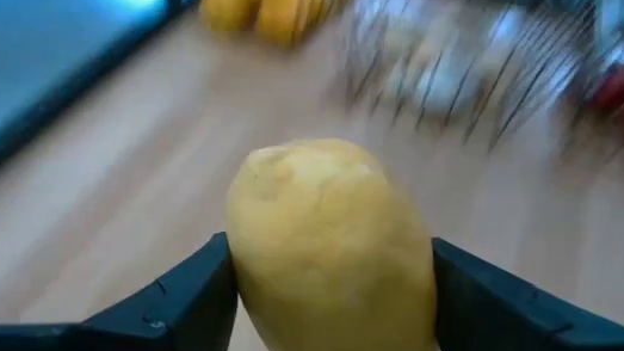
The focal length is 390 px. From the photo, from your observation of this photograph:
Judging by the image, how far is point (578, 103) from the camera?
0.432 m

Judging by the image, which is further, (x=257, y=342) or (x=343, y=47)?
(x=343, y=47)

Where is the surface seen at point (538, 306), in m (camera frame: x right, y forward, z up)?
(0.042, 0.072, -0.024)

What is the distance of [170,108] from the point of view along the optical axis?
0.423m

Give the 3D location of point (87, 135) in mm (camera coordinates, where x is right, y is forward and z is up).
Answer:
(-238, 397, 42)

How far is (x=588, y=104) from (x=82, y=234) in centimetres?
51.7

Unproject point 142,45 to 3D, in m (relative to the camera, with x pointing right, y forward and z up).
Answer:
(-0.218, 0.490, 0.166)

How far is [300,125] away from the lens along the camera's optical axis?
1.337 feet

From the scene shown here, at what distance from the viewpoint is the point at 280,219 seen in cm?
8.7

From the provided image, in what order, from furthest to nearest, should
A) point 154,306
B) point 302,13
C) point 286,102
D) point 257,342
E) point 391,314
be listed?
point 302,13 → point 286,102 → point 257,342 → point 391,314 → point 154,306

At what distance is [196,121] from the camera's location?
16.19 inches

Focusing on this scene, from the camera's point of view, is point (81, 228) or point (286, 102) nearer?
point (81, 228)

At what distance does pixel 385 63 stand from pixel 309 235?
0.420 meters

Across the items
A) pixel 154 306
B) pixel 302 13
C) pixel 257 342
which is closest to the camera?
pixel 154 306

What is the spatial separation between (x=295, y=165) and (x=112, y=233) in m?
0.294

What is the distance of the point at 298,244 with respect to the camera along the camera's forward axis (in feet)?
0.277

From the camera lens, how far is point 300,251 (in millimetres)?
84

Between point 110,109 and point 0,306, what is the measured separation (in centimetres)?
22.5

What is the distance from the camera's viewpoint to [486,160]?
38.2 centimetres

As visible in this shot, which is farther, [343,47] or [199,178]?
[343,47]

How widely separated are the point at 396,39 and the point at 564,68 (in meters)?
0.196

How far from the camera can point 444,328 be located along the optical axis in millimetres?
90

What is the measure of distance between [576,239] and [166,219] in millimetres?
351
